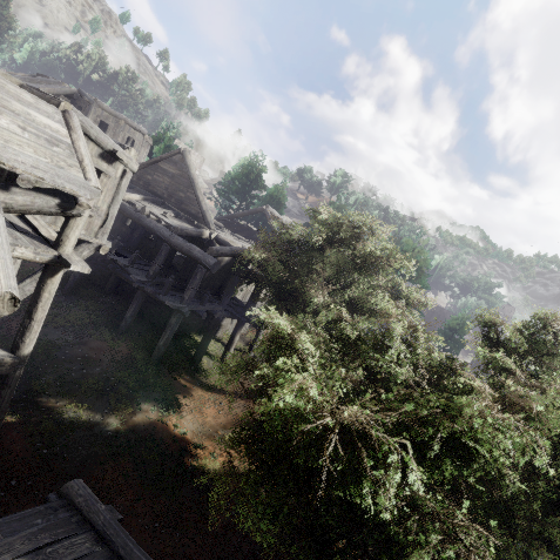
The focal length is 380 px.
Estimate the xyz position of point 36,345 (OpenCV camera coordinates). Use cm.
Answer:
(-919, 251, 1421)

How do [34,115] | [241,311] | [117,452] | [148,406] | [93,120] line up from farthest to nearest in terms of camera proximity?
[93,120]
[241,311]
[148,406]
[117,452]
[34,115]

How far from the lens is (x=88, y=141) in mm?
10240

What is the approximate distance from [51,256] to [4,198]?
1.61m

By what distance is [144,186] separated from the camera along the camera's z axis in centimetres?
2183

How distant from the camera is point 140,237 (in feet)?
67.0

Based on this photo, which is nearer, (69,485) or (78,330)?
(69,485)

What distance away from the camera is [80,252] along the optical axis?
37.3 ft

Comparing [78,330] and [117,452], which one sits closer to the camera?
[117,452]

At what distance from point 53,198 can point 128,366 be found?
8655 mm

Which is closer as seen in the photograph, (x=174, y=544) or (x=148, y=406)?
(x=174, y=544)

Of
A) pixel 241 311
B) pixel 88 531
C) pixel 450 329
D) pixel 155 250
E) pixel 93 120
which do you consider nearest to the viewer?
pixel 88 531

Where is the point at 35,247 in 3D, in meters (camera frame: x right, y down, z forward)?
(-5.25, -0.70, 8.11)

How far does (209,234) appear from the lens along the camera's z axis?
18.7 metres

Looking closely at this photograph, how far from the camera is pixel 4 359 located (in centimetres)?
852

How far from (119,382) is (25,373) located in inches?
118

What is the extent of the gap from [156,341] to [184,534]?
30.5 feet

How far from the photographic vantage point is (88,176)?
28.0 ft

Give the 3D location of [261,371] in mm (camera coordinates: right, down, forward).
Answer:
(-327, 1635, 6648)

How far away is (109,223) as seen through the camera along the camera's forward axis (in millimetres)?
11672

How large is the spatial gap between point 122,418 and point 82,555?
24.3 ft

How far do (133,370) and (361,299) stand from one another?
9.32 metres

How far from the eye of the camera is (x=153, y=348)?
55.5 feet
